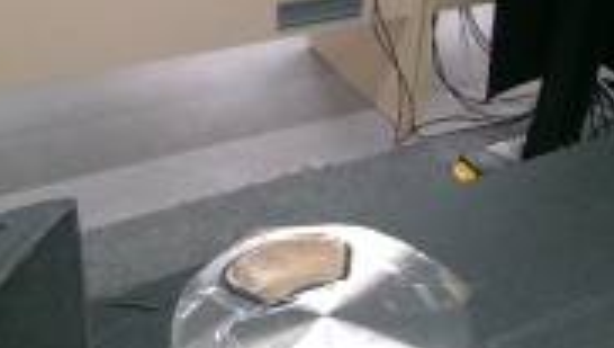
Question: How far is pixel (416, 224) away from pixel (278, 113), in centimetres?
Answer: 176.8 cm

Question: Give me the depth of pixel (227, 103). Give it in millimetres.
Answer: 2148 mm

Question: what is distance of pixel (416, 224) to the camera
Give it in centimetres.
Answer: 34.9 cm

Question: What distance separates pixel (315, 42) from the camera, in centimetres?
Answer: 236.1 cm

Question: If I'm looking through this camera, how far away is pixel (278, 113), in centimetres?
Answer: 210.1 cm

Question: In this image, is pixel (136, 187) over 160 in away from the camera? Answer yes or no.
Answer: no

